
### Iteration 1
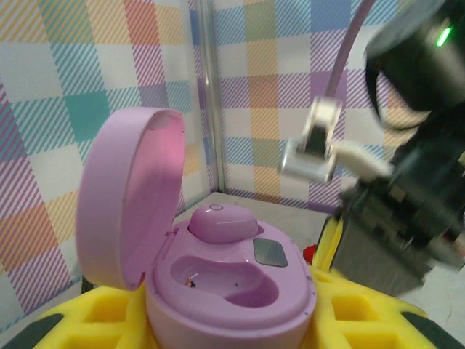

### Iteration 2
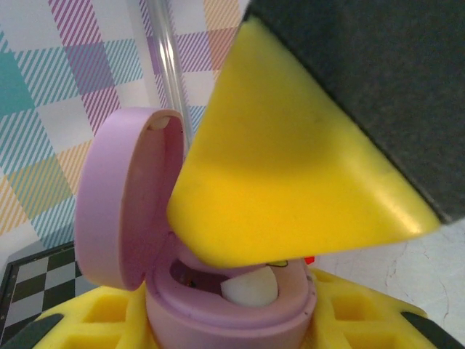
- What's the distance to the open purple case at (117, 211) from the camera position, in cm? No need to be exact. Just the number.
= 4
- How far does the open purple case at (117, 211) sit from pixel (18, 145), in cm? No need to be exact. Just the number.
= 54
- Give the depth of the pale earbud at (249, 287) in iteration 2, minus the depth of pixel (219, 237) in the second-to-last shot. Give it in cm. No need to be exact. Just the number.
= -3
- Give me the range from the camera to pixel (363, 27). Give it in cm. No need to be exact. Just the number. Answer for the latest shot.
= 3
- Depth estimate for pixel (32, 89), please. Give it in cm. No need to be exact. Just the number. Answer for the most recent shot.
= 48
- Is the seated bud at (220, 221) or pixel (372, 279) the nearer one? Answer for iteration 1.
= seated bud at (220, 221)
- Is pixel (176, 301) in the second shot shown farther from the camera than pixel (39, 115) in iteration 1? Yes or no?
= no
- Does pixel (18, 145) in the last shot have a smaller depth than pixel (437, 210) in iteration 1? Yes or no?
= no
